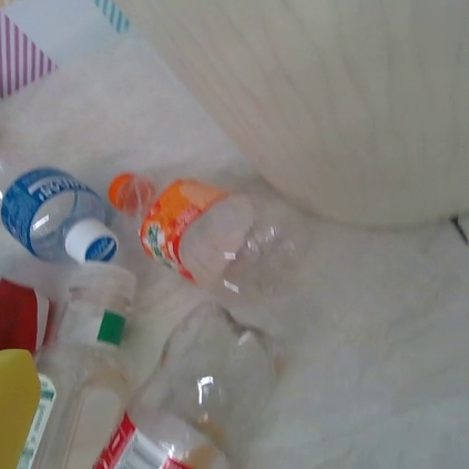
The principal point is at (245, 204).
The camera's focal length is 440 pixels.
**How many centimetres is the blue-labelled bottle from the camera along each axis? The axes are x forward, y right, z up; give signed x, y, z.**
30.3, -13.8, -0.3

